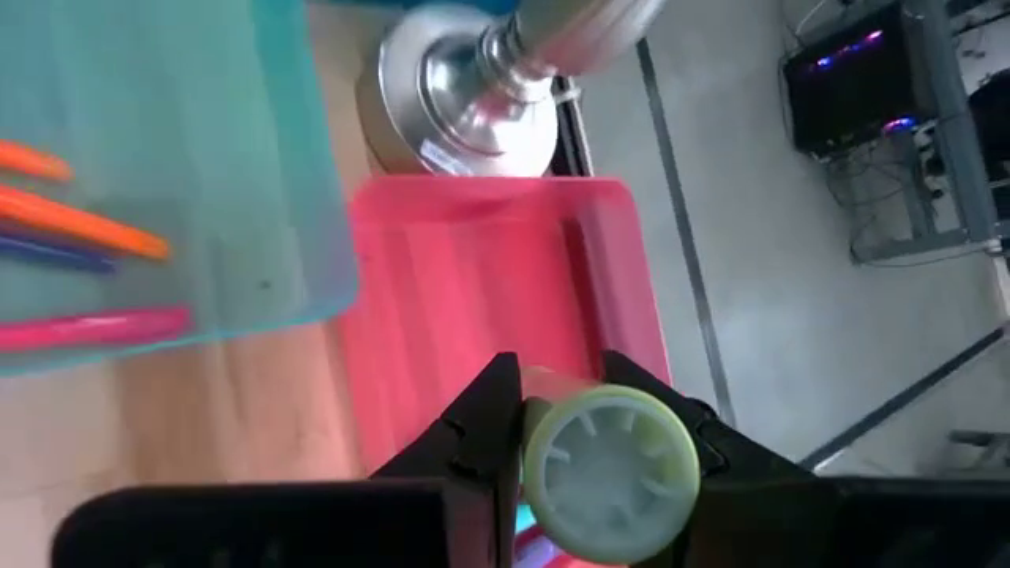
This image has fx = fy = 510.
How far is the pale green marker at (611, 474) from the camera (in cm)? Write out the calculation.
Actual size ≈ 2.1 cm
Endpoints: (523, 474), (699, 474)
Size in the image = 699 - 523 = 176 px
Depth = focal length * actual size / size in the image = 510 * 2.1 / 176 = 6.1 cm
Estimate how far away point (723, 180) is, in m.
1.970
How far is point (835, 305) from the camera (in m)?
2.294
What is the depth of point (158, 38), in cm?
25.1
